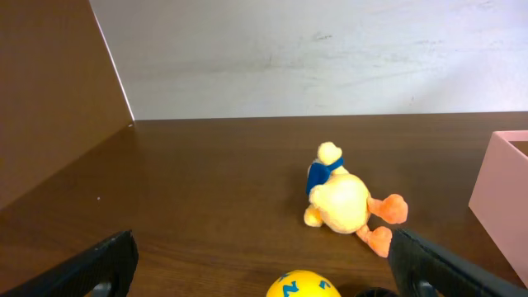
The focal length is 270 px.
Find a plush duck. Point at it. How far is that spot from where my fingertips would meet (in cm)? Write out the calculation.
Where the fingertips would meet: at (262, 244), depth ≈ 9.5 cm
Plush duck: at (341, 207), depth ≈ 29.0 cm
Forward = object depth − fingertip depth = 29.0 − 9.5 = 19.5 cm
Right of the fingertips ≈ 8.4 cm
Down from the fingertips ≈ 2.9 cm
Distance = √(forward² + right² + down²) = √(19.5² + 8.4² + 2.9²) = 21.4 cm
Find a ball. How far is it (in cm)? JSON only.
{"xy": [301, 284], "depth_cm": 19.9}
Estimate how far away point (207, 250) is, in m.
0.319
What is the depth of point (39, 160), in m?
0.507
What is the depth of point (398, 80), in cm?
55.0
